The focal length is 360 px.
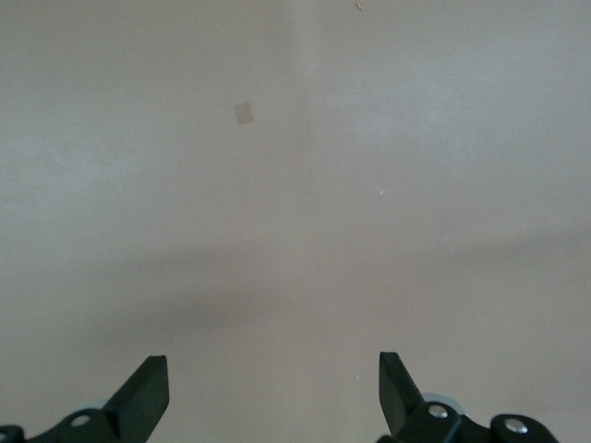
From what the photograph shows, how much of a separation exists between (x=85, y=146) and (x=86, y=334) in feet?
1.014

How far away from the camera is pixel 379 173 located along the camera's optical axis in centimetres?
56.0

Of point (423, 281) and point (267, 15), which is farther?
point (423, 281)

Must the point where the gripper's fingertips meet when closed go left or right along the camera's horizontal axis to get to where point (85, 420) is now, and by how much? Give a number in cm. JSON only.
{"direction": "left", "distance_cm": 5.3}

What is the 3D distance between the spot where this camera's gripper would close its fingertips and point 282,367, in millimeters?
477

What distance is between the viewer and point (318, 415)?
0.620 m

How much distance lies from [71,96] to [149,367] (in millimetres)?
545

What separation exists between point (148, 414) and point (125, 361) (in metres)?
0.548

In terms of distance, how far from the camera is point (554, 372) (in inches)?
24.11

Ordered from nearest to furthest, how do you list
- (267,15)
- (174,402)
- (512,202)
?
(267,15)
(512,202)
(174,402)

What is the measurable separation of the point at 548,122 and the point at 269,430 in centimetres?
68.4

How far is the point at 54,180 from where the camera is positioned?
0.556 meters

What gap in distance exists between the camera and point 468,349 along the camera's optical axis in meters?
0.605

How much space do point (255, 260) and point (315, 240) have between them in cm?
10.2

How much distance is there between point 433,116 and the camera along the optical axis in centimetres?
54.8

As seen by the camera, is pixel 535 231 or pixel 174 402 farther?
pixel 174 402

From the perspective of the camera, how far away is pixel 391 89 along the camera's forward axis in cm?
54.2

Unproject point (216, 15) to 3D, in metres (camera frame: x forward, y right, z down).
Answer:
(0.523, -0.121, -0.310)

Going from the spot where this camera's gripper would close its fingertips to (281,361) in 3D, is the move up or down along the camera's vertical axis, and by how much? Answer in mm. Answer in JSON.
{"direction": "down", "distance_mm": 167}

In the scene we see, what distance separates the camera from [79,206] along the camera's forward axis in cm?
56.2

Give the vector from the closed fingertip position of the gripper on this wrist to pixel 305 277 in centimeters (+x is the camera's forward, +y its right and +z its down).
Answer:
(41.9, 2.1, 2.2)

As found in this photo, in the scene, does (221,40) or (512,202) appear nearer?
(221,40)

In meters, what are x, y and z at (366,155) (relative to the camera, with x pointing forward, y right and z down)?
(0.555, 0.105, -0.109)

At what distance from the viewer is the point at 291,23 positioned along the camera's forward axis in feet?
1.726

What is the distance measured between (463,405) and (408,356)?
137 millimetres

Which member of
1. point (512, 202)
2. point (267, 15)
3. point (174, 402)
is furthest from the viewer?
point (174, 402)

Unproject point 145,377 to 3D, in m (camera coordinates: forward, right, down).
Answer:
(0.132, -0.057, 0.057)
